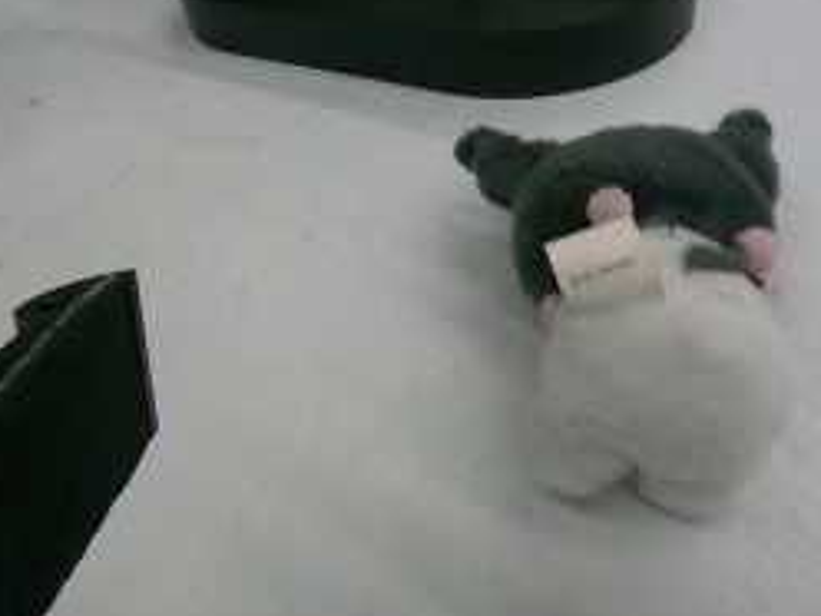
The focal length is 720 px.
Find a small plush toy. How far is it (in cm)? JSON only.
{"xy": [660, 409], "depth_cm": 13.0}
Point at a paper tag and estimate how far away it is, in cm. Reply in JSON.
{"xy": [600, 263], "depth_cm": 13.6}
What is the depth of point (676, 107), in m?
0.280
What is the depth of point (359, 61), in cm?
33.2
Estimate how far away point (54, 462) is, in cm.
7.1
